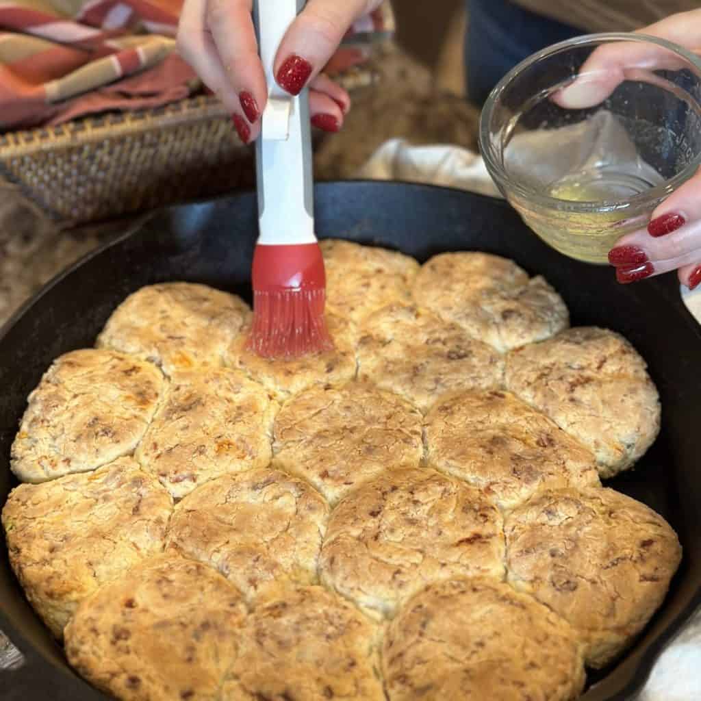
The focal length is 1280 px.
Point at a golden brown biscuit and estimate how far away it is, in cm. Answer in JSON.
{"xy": [409, 537], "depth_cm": 49.2}
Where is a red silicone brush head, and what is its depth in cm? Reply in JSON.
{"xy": [289, 300], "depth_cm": 57.1}
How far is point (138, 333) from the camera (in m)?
0.590
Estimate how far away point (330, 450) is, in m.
0.529
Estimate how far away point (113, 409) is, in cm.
55.1
